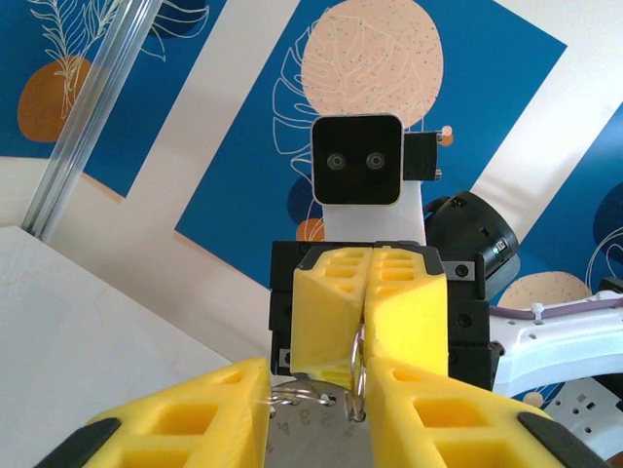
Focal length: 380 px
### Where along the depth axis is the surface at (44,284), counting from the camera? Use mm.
About 583 millimeters.

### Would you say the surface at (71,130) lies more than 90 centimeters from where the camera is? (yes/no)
no

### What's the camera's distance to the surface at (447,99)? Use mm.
Looks like 638 millimeters.

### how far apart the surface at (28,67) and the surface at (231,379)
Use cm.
approx 67.1 centimeters

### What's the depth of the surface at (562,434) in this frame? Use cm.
That's 5.8 centimeters.

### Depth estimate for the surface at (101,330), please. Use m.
The depth is 0.564 meters.

